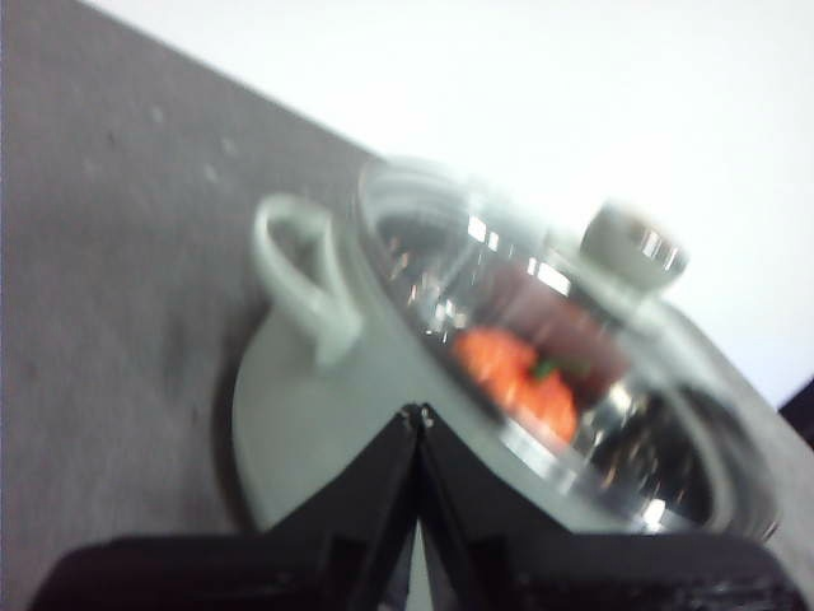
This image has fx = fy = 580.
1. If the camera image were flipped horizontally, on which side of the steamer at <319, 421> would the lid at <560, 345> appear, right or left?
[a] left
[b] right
[a] left
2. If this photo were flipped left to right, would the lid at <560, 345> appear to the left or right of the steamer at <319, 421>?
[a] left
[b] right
[a] left
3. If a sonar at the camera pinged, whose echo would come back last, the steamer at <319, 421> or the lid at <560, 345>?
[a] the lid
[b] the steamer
[a] the lid
